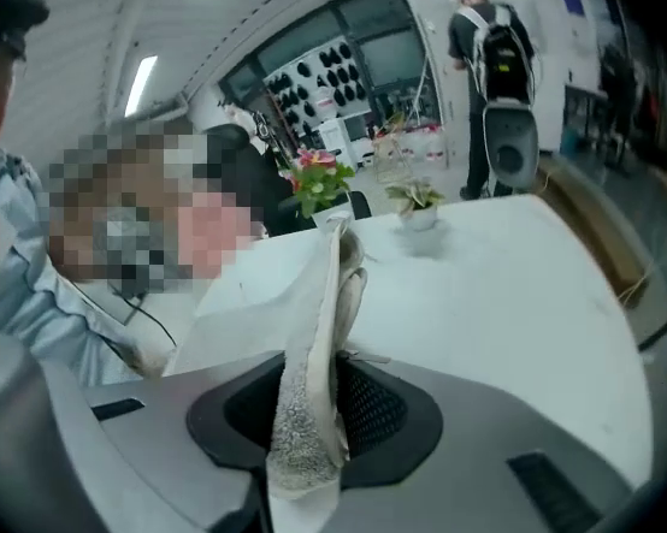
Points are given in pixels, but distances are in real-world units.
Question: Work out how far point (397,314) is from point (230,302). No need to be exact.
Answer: Around 11 inches

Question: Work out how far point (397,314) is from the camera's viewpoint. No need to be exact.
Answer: Around 8 inches

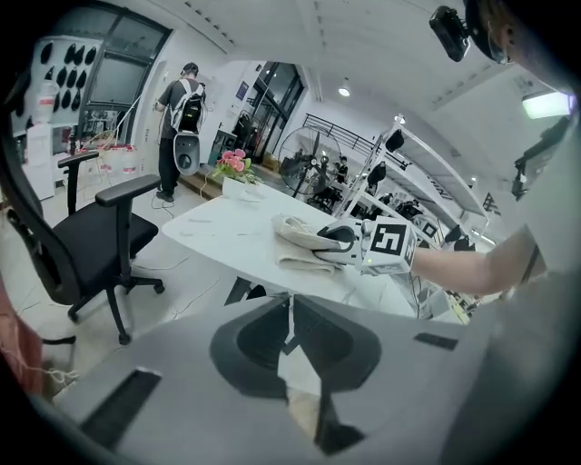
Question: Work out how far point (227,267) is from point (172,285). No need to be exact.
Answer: Around 37 inches

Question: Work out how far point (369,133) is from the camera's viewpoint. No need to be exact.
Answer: Around 210 inches

